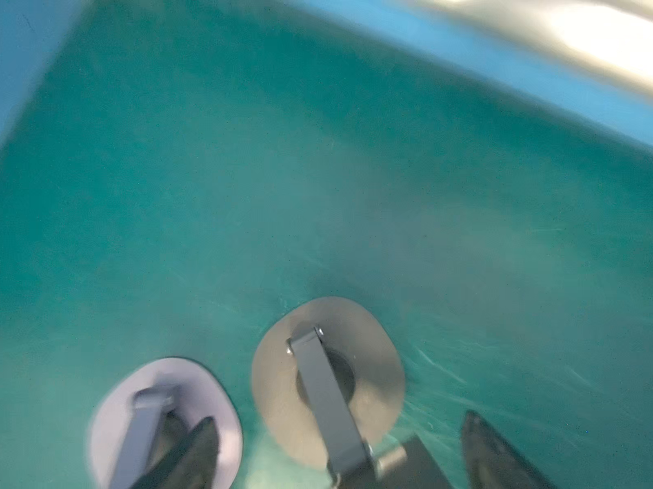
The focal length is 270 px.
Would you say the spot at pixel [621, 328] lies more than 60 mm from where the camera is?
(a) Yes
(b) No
a

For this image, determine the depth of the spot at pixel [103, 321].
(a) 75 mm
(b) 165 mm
b

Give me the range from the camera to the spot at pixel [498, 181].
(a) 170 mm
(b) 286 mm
a

